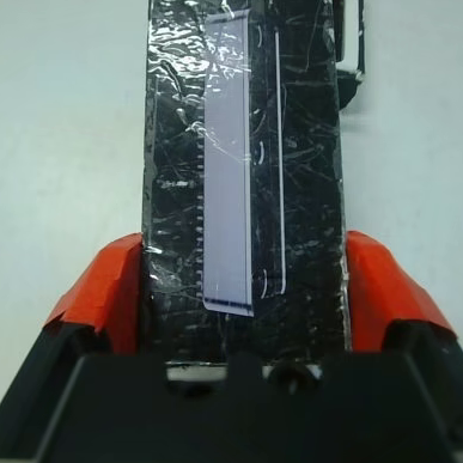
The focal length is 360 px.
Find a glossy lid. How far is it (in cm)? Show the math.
Pixel: (242, 152)
Endpoints: (145, 171), (340, 168)
Apparent size = √((340 - 145)² + (171 - 168)²) = 195 px
True size ≈ 6.4 cm
Distance = focal length × true size / apparent size = 360 × 6.4 / 195 = 11.8 cm
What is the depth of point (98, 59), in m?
0.219
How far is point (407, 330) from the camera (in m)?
0.083
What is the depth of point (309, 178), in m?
0.116
